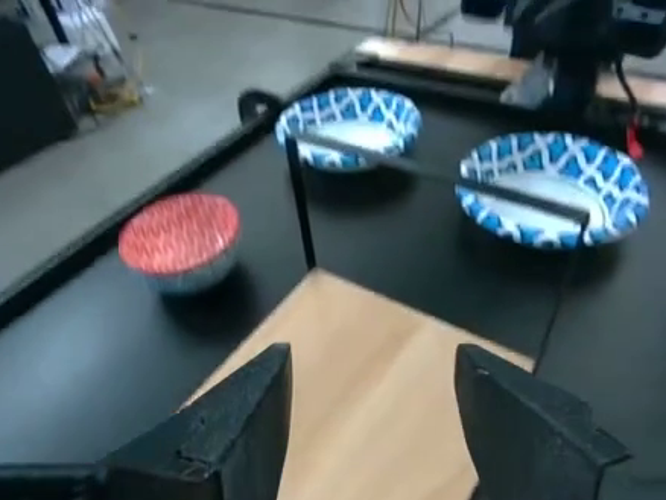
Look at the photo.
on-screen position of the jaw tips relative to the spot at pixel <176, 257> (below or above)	Below
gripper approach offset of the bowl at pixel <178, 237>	40.7 cm
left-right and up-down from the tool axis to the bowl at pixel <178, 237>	Left by 17.2 cm, down by 8.2 cm
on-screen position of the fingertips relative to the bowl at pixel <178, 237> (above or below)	Below
